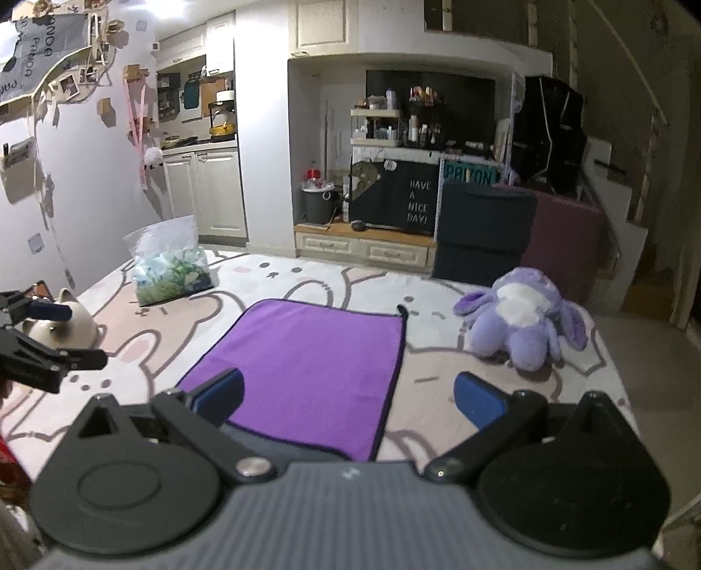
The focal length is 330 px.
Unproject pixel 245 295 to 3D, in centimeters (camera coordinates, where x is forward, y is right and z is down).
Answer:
(63.9, -21.3, -0.5)

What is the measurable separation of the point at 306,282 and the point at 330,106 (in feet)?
7.069

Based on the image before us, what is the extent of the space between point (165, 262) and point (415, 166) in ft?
5.870

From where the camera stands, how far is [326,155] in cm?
246.5

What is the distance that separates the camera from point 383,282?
27.03 inches

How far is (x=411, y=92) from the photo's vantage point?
1809mm

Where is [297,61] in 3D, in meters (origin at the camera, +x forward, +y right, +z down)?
(1.780, -0.360, -1.611)

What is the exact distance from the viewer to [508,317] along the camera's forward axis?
1.538 feet

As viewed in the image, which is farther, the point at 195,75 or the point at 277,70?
the point at 195,75

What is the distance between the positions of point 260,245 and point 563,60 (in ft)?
8.590

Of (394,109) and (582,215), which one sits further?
(394,109)

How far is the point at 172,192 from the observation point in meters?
2.547

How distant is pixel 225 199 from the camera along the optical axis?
8.063 ft

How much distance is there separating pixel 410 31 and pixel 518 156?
3.255 ft

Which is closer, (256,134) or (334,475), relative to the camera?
(334,475)

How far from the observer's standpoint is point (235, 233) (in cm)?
261.1

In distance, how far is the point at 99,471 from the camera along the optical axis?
0.143 ft
